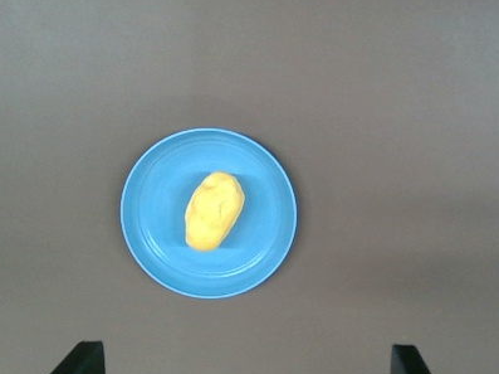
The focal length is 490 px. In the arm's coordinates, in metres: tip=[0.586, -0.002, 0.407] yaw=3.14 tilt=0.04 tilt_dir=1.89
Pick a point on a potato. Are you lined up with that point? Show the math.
Potato: pixel (219, 198)
Going straight down, the gripper lands at: (267, 177)
Gap right in the picture ≈ -0.051 m
Gap up in the picture ≈ -0.014 m
Picture right, in the arm's axes = (cos(yaw), sin(yaw)) = (cos(3.14), sin(3.14)) = (-1.000, 0.002)
Picture up, in the arm's axes = (-sin(yaw), cos(yaw)) = (-0.002, -1.000)
Move = gap right * picture right + gap up * picture up = -0.051 * (-1.000, 0.002) + (-0.014) * (-0.002, -1.000) = (0.051, 0.014) m
Goal = tip + move = (0.586, -0.002) + (0.051, 0.014) = (0.637, 0.012) m
Length of the move = sqrt(0.051^2 + 0.014^2) = 0.053 m
Lined up (within 0.02 m)? 0.053 >= 0.02, so no
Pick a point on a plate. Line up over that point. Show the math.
Plate: pixel (162, 181)
Going straight down, the gripper lands at: (267, 177)
Gap right in the picture ≈ -0.122 m
Gap up in the picture ≈ -0.004 m
Picture right, in the arm's axes = (cos(yaw), sin(yaw)) = (cos(3.14), sin(3.14)) = (-1.000, 0.002)
Picture up, in the arm's axes = (-sin(yaw), cos(yaw)) = (-0.002, -1.000)
Move = gap right * picture right + gap up * picture up = -0.122 * (-1.000, 0.002) + (-0.004) * (-0.002, -1.000) = (0.122, 0.004) m
Goal = tip + move = (0.586, -0.002) + (0.122, 0.004) = (0.708, 0.002) m
Length of the move = sqrt(0.122^2 + 0.004^2) = 0.122 m
Lined up before moving (within 0.02 m)? 0.122 >= 0.02, so no
